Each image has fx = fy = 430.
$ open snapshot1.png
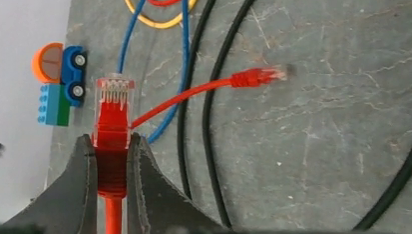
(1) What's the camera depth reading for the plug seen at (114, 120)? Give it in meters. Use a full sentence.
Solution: The plug seen at (114, 120) is at a depth of 0.129 m.
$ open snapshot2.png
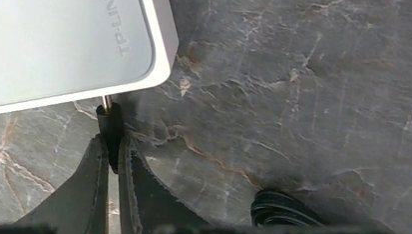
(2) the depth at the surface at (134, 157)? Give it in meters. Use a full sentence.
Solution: The depth at the surface at (134, 157) is 0.119 m.
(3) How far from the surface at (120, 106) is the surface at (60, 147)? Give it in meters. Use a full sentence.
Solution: The estimated distance from the surface at (120, 106) to the surface at (60, 147) is 0.031 m.
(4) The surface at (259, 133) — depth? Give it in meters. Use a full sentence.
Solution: Measured from the camera, the surface at (259, 133) is 0.146 m away.
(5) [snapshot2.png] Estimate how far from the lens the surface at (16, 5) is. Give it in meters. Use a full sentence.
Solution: The surface at (16, 5) appears at a camera distance of 0.106 m.
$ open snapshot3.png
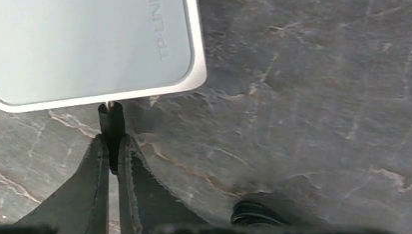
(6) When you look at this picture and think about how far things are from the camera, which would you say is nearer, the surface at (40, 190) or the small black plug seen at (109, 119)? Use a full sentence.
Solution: Between the surface at (40, 190) and the small black plug seen at (109, 119), the one closer to the camera is the small black plug seen at (109, 119).
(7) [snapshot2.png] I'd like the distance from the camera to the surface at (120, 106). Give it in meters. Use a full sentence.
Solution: The depth of the surface at (120, 106) is 0.144 m.
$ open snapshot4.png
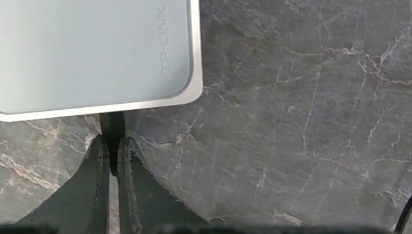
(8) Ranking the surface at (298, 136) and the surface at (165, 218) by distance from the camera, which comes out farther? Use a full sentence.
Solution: Comparing the surface at (165, 218) and the surface at (298, 136), the more distant object is the surface at (298, 136).
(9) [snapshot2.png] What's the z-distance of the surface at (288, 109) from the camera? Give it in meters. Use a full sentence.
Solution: The image puts the surface at (288, 109) at a depth of 0.142 m.
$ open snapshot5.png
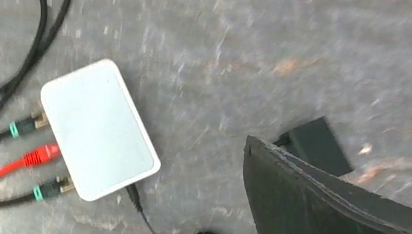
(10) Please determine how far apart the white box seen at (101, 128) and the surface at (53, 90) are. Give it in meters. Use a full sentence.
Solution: The white box seen at (101, 128) and the surface at (53, 90) are 0.052 m apart.
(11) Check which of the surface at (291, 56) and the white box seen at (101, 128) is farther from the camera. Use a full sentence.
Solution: Between the surface at (291, 56) and the white box seen at (101, 128), the object deeper in the scene is the surface at (291, 56).
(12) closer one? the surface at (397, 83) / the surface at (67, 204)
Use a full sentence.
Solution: Of the surface at (67, 204) and the surface at (397, 83), the one nearer the lens is the surface at (67, 204).
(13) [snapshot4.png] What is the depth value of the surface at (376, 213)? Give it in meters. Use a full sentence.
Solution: The surface at (376, 213) has a depth from the camera of 0.187 m.
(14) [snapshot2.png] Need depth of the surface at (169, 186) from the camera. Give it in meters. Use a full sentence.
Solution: The distance between the lens and the surface at (169, 186) is 0.157 m.
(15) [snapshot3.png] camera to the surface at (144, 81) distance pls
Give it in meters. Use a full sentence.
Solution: In camera coordinates, the surface at (144, 81) has a depth of 0.122 m.
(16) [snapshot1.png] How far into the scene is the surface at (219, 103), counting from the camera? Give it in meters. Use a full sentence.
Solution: The surface at (219, 103) sits 0.404 m from the camera.
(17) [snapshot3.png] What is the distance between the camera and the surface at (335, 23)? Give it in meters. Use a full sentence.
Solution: The depth of the surface at (335, 23) is 0.140 m.
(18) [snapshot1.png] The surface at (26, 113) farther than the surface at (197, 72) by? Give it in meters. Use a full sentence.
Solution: Taking the surface at (197, 72) as the reference, the surface at (26, 113) is farther away by 0.348 m.
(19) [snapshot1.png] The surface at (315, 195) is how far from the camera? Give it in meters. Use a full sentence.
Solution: In camera coordinates, the surface at (315, 195) has a depth of 0.322 m.
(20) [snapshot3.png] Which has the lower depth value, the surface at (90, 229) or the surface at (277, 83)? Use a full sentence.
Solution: In the depth comparison of the surface at (90, 229) and the surface at (277, 83), the closer one is the surface at (90, 229).
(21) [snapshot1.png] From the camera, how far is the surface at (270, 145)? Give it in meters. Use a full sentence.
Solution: The distance from the camera to the surface at (270, 145) is 0.356 m.
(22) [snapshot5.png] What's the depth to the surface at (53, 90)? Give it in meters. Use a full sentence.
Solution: Along the camera's viewing axis, the surface at (53, 90) is 0.344 m out.
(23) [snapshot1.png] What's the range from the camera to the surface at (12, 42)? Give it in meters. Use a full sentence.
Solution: In camera coordinates, the surface at (12, 42) has a depth of 0.742 m.
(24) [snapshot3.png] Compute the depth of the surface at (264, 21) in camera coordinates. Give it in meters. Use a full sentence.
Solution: The distance between the lens and the surface at (264, 21) is 0.139 m.
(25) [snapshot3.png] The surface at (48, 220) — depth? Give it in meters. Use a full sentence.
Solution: The depth of the surface at (48, 220) is 0.076 m.
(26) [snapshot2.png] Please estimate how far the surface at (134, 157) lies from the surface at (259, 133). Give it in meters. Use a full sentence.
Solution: The real-world distance between the surface at (134, 157) and the surface at (259, 133) is approximately 0.046 m.
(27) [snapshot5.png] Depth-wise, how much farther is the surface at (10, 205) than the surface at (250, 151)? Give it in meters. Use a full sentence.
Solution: The depth gap between the surface at (250, 151) and the farther surface at (10, 205) is 0.194 m.
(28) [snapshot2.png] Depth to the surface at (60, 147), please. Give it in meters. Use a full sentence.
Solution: Along the camera's viewing axis, the surface at (60, 147) is 0.154 m out.
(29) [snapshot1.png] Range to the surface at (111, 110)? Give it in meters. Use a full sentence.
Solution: In camera coordinates, the surface at (111, 110) has a depth of 0.130 m.
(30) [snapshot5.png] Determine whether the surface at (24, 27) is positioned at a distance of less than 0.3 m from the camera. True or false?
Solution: false
